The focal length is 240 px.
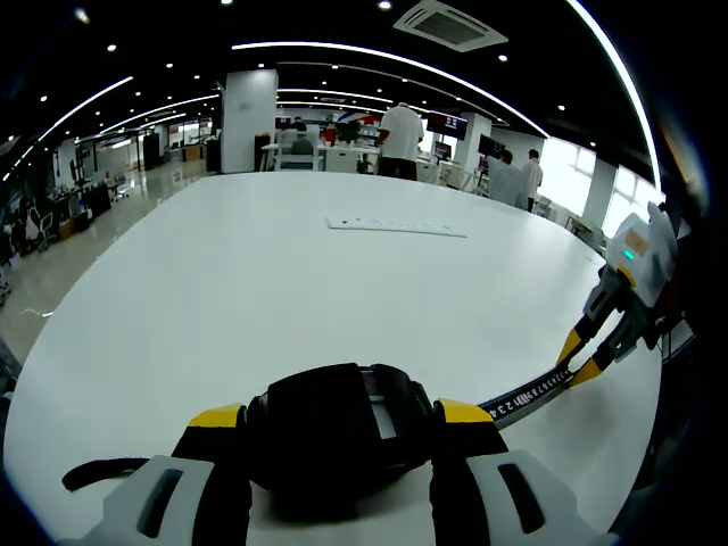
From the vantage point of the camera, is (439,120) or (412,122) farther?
(439,120)

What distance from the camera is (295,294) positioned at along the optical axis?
0.249 meters

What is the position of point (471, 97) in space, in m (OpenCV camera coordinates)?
(2.728, -4.254, 3.598)

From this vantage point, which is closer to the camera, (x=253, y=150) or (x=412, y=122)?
(x=412, y=122)

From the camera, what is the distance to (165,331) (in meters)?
0.179

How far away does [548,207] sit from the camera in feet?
11.465

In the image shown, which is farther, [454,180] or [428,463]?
[454,180]

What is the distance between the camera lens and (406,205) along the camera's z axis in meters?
0.592

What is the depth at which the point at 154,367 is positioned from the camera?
0.478 ft

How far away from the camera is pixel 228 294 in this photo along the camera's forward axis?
235mm

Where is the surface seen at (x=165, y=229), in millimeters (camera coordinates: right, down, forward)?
(-348, -111, 351)

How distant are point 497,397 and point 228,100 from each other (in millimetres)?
5810

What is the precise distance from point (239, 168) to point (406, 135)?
12.419ft

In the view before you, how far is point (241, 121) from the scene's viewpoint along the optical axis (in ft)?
12.551

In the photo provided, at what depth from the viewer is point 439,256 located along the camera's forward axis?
14.46 inches

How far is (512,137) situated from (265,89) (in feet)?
19.706

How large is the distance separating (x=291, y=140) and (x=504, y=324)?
10.117ft

